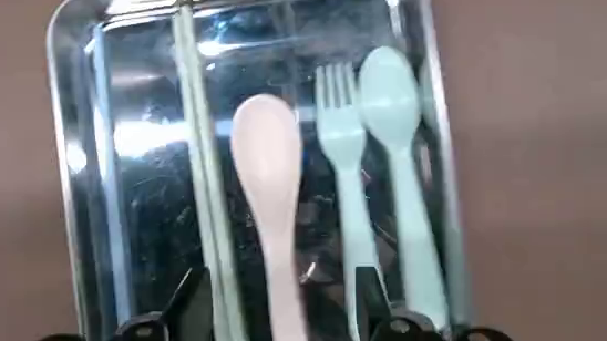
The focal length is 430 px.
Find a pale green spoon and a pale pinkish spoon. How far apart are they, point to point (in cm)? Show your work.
Pale green spoon: pixel (391, 101), depth: about 23.8 cm
Pale pinkish spoon: pixel (269, 164), depth: about 24.0 cm
Gap in the image plane: about 7.6 cm
Depth gap = 24.0 - 23.8 = 0.2 cm
Straight-line distance = sqrt(gap in the image plane^2 + depth gap^2) = sqrt(7.6^2 + 0.2^2) = 7.6 cm
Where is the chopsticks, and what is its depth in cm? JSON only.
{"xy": [203, 197], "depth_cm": 24.7}
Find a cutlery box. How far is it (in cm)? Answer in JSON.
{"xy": [70, 85], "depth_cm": 24.5}
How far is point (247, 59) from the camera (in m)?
0.251
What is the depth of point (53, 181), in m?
0.251
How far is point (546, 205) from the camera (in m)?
0.245
